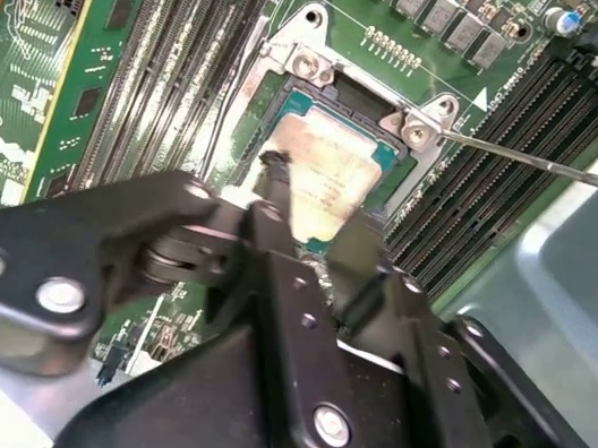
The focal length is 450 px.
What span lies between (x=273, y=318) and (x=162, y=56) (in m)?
0.111

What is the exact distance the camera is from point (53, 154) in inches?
5.59

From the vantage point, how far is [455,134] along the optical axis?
154 millimetres

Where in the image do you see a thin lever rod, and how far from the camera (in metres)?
[532,162], 0.121 metres

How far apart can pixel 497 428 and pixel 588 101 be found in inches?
4.76

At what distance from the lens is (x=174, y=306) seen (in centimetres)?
20.6

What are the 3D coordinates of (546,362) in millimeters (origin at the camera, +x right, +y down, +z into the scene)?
(85, 48, 155)

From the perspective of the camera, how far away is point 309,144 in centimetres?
16.0

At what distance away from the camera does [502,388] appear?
102 mm

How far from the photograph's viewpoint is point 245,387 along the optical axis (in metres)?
0.068

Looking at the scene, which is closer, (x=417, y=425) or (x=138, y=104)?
(x=417, y=425)

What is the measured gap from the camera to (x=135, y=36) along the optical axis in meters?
0.144

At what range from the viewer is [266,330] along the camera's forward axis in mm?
76

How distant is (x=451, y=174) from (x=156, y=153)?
0.110 m

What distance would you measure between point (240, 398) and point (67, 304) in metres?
0.028

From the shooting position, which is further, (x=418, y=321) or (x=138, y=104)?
(x=138, y=104)

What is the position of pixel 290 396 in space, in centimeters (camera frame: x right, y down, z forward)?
(-0.1, 2.4, 6.2)

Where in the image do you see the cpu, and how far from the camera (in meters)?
(334, 164), 0.164 meters

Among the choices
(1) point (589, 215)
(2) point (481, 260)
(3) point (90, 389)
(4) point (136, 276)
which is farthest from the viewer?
(2) point (481, 260)
